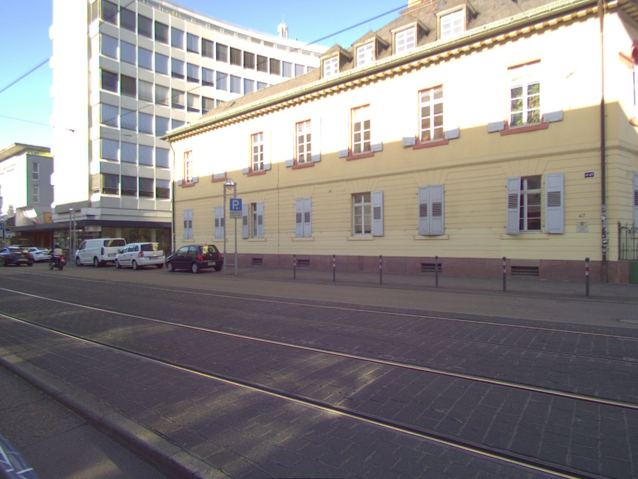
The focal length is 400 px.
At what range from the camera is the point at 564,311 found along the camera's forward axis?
27.6ft

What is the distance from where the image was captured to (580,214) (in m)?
13.6

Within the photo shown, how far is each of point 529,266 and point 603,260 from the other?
2139mm

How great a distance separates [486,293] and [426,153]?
7.35m

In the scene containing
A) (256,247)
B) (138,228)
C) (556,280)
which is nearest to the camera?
(556,280)

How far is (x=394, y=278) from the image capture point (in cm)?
1589

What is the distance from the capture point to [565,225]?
1378 centimetres

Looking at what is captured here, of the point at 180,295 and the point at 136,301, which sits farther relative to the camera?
the point at 180,295

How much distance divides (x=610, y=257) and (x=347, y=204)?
10352 millimetres

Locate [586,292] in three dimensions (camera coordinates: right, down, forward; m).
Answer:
(7.51, 1.44, 11.39)

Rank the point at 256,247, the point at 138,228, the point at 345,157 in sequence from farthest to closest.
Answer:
1. the point at 138,228
2. the point at 256,247
3. the point at 345,157

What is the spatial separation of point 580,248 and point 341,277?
28.2 feet

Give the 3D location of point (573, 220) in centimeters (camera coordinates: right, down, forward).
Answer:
(859, -62, 1369)

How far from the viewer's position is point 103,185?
36898 mm

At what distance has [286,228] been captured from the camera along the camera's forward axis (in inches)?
855

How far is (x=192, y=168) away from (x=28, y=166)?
3576cm

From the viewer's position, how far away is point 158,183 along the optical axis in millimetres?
41058

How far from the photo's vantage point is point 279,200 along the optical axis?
22039mm

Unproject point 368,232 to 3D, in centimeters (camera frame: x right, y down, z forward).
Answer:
(260, -38, 2090)

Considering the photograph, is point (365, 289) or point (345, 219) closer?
point (365, 289)

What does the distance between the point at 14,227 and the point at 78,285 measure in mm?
50770

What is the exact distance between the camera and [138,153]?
130ft

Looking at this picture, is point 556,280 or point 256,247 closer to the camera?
point 556,280
